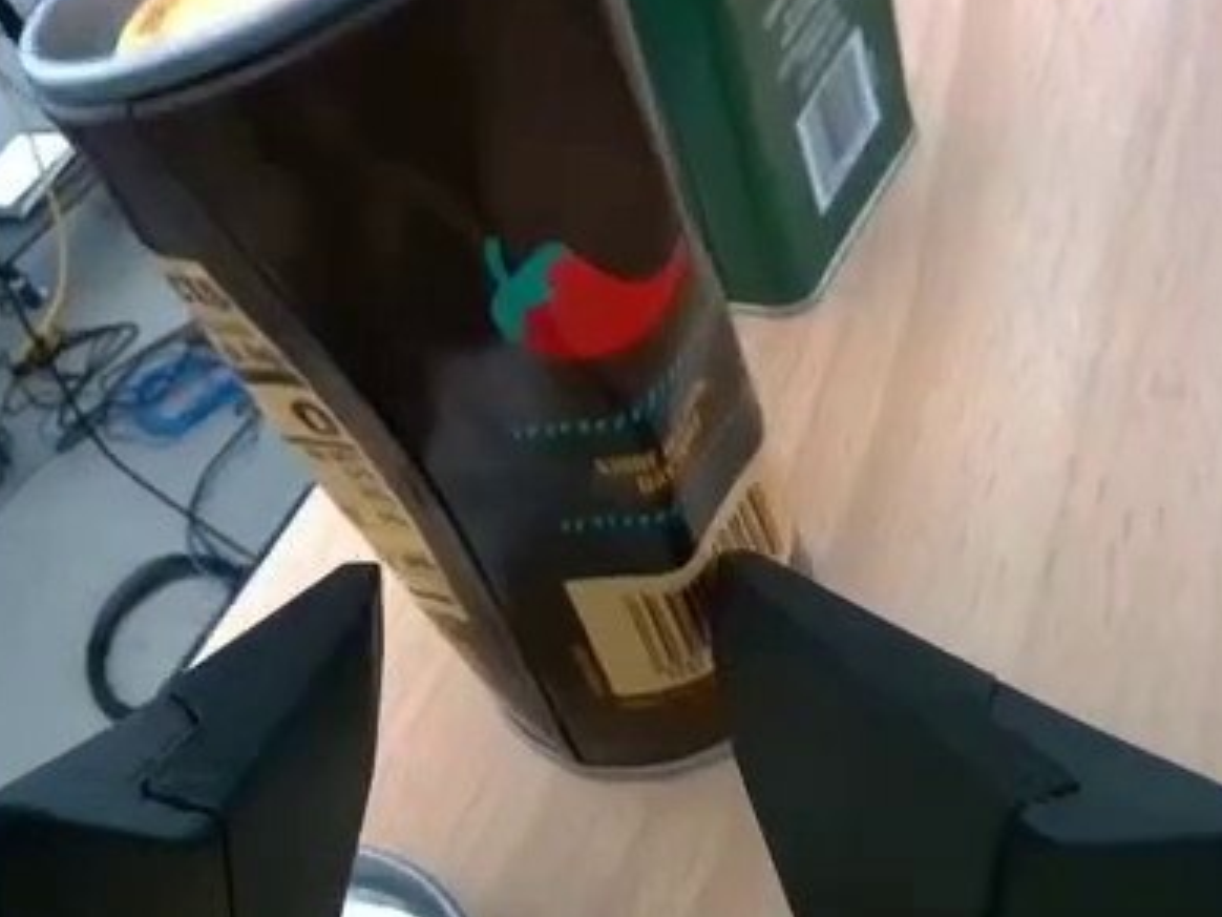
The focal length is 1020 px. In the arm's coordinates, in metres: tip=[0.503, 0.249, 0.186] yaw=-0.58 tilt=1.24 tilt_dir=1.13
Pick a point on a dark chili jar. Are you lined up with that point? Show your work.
Dark chili jar: pixel (492, 322)
Where the gripper would land if lowered straight down: (561, 604)
Offset right in the picture ≈ 0.006 m, after correcting for the viewing angle (in raw pixels, the point is left of the landing spot)
Offset up in the picture ≈ -0.002 m
Picture right, in the arm's axes = (cos(yaw), sin(yaw)) = (cos(-0.58), sin(-0.58)) = (0.836, -0.548)
Picture up, in the arm's axes = (-sin(yaw), cos(yaw)) = (0.548, 0.836)
Move = offset right × picture right + offset up × picture up = 0.006 × (0.836, -0.548) + (-0.002) × (0.548, 0.836) = (0.004, -0.005) m
Goal = tip + move = (0.503, 0.249) + (0.004, -0.005) = (0.507, 0.244) m
Length of the move = √(0.004² + (-0.005)²) = 0.006 m
Lined up (within 0.02 m)? 0.006 < 0.02, so yes
